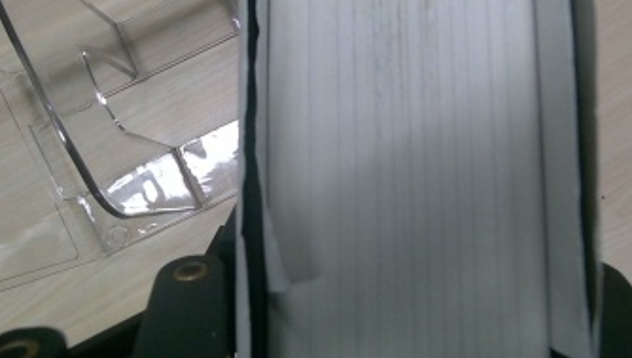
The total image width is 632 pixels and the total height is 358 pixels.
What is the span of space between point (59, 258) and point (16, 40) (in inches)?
6.87

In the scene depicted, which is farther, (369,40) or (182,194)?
(182,194)

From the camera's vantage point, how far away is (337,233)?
6.8 centimetres

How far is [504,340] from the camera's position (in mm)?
64

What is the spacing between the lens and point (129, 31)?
11.18 inches

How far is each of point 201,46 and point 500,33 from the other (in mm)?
253

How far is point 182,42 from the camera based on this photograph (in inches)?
11.18

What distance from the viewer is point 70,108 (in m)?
0.283

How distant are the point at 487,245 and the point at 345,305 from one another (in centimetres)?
2.5

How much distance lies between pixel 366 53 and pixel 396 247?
3.3cm

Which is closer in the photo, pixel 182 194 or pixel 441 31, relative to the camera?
pixel 441 31

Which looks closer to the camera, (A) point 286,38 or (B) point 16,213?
(A) point 286,38

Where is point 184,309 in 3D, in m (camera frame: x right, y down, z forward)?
(-0.021, 0.021, 0.065)

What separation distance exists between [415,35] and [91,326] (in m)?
0.301

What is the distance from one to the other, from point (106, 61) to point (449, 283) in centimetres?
29.0

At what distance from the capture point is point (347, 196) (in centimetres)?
6.8

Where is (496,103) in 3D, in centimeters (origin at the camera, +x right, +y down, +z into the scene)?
(2.9, -1.2, 6.6)

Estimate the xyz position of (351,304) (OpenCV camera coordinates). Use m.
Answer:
(0.006, 0.020, 0.067)

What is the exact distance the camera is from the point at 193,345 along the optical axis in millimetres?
58

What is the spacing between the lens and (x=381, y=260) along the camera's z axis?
67mm

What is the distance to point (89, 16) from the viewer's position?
0.283m
